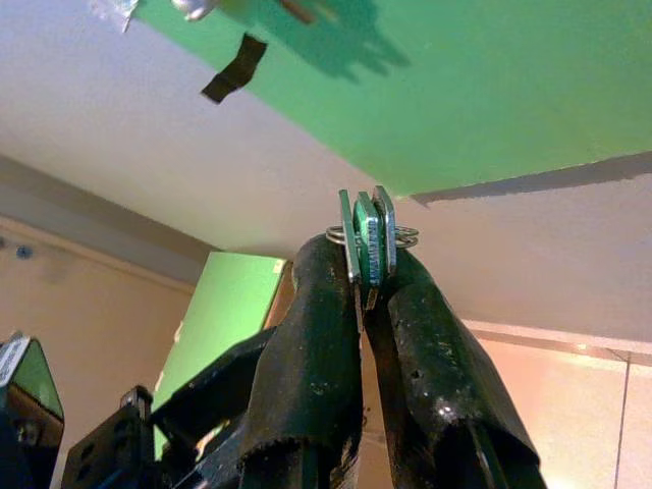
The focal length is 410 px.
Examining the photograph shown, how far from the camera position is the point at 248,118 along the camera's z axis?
32.5cm

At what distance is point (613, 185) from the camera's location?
0.259 metres

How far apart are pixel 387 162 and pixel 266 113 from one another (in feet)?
0.320

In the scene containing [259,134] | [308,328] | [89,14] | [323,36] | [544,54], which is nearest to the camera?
[308,328]

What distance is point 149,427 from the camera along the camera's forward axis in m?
0.149

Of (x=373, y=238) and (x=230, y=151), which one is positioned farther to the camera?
(x=230, y=151)

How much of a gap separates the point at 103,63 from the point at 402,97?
0.240 metres

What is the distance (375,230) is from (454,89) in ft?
0.550

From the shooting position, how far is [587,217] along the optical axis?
310 mm

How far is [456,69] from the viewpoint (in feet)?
0.660

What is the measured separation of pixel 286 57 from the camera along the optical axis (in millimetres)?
236

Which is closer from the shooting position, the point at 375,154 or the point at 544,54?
the point at 544,54

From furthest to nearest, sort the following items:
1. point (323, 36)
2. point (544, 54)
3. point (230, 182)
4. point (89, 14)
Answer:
point (230, 182)
point (89, 14)
point (323, 36)
point (544, 54)

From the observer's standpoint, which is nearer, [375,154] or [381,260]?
[381,260]

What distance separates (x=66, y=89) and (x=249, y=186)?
0.202 meters

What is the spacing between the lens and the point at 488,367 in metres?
0.062

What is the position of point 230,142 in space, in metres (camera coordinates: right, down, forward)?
(-0.087, -0.089, 0.383)

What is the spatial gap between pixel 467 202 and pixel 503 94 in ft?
0.518

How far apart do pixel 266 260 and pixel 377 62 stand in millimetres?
600

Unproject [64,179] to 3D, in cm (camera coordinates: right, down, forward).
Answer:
(-51.6, -11.6, 82.1)

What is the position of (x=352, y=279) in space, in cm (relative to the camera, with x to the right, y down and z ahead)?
(0.5, 0.8, 7.6)

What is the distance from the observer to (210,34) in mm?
238

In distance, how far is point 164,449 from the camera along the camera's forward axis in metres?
0.152
